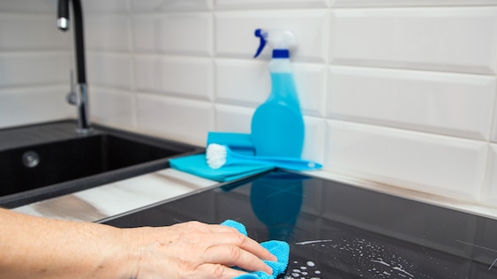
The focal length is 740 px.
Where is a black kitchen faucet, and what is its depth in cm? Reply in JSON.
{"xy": [79, 35], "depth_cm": 169.1}
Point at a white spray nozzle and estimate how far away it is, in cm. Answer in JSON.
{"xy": [274, 40], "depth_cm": 144.7}
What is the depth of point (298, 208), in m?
1.303
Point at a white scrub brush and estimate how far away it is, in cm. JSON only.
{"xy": [232, 157], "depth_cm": 147.0}
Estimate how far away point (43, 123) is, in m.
1.854
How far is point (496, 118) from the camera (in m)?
1.266
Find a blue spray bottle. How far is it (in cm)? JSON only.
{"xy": [279, 103], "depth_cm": 145.8}
